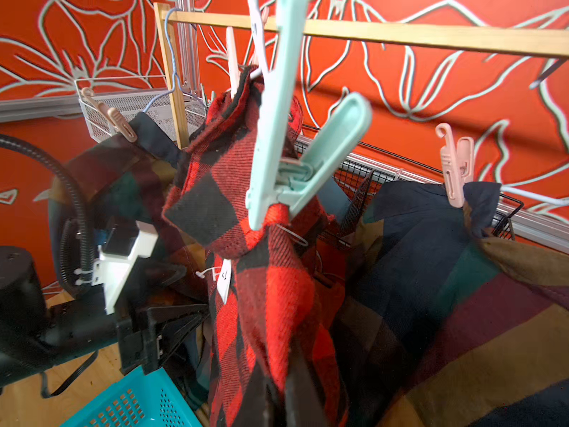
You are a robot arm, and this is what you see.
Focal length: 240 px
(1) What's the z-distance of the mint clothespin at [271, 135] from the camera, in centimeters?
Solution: 7.1 centimeters.
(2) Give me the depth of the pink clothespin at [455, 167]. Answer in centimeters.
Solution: The depth is 21.2 centimeters.
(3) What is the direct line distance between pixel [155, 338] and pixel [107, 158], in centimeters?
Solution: Close to 23.4 centimeters.
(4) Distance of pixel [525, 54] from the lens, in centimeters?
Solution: Somewhere near 16.0 centimeters.
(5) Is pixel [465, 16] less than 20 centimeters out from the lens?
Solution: no
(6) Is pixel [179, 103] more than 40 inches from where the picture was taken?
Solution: no
